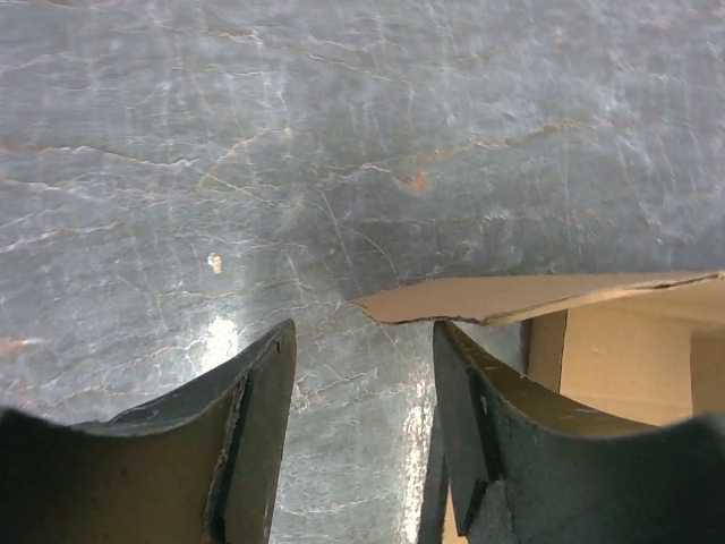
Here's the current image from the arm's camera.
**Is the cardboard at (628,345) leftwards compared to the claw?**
no

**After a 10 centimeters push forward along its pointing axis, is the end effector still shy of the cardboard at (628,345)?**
no

